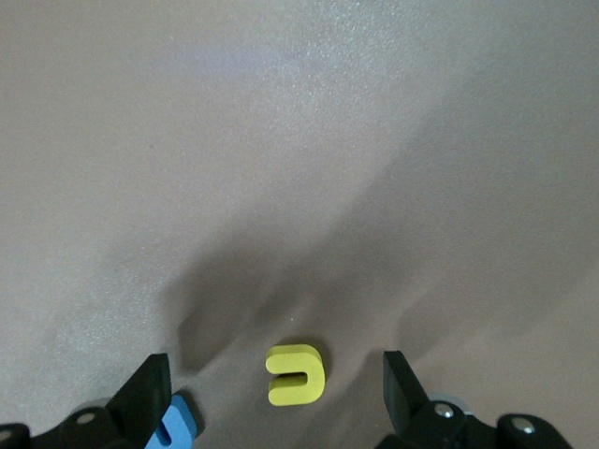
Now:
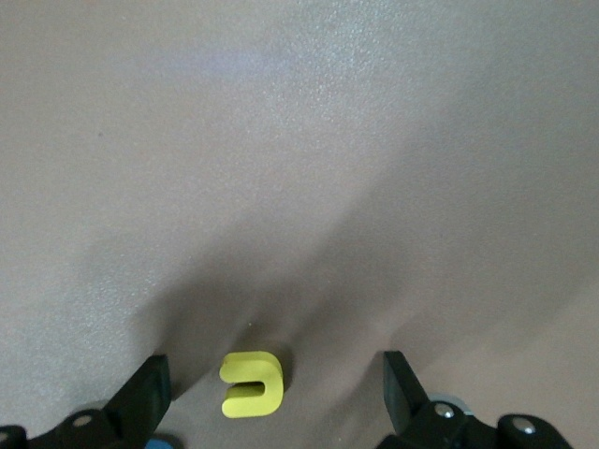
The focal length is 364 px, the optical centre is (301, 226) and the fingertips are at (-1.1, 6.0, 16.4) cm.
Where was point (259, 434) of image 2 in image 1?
[302, 420]
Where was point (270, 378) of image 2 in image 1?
[313, 369]
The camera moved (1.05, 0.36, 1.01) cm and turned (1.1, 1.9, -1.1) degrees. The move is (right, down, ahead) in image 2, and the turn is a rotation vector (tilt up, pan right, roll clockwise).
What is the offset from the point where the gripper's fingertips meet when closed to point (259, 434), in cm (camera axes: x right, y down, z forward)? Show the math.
Same point in image 1: (302, 420)
Lens distortion: small
With the camera's turn undone = (302, 420) rotated by (-1.1, -1.9, 1.1) degrees = (286, 429)
Shift in x = 286 − 259 = 27 px
Pixels from centre = 286 − 301 = -15 px
Depth = (focal length × move right − pixels from centre × move ahead) ÷ shift = (364 × 1.05 − (-15) × 1.01) ÷ 27 = (382.2 − (-15.15)) ÷ 27 = 397.35 ÷ 27 = 14.7 cm
Right of the camera = (x − centre x) × depth ÷ focal length = (259 − 301) × 14.7 ÷ 364 = -1.7 cm
Down from the camera = (y − centre y) × depth ÷ focal length = (434 − 226) × 14.7 ÷ 364 = 8.4 cm
Offset = (right, down, depth) − fingertips = (-1.7, 8.4, 14.7) − (-1.1, 6.0, 16.4) = (-0.6, 2.4, -1.7) cm
Would closing now pinch that exact spot? no
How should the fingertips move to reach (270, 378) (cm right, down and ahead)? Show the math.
Same point in image 1: (313, 369)
Lens distortion: small
With the camera's turn undone = (313, 369) rotated by (-1.1, -1.9, 1.1) degrees = (298, 377)
Shift in x = 298 − 270 = 28 px
Pixels from centre = 298 − 301 = -3 px
Depth = (focal length × move right − pixels from centre × move ahead) ÷ shift = (364 × 1.05 − (-3) × 1.01) ÷ 28 = (382.2 − (-3.03)) ÷ 28 = 385.23 ÷ 28 = 13.8 cm
Right of the camera = (x − centre x) × depth ÷ focal length = (270 − 301) × 13.8 ÷ 364 = -1.2 cm
Down from the camera = (y − centre y) × depth ÷ focal length = (378 − 226) × 13.8 ÷ 364 = 5.8 cm
Offset = (right, down, depth) − fingertips = (-1.2, 5.8, 13.8) − (-1.1, 6.0, 16.4) = (-0.1, -0.2, -2.6) cm
Would closing now pinch that exact spot? maybe
